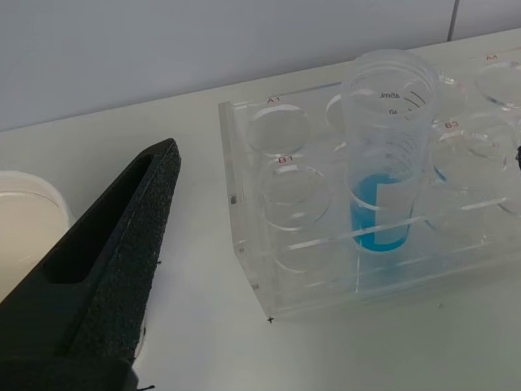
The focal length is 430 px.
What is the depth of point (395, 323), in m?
0.220
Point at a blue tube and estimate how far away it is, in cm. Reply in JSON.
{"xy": [383, 210], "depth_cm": 17.2}
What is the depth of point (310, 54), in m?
0.326
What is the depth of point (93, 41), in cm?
28.0
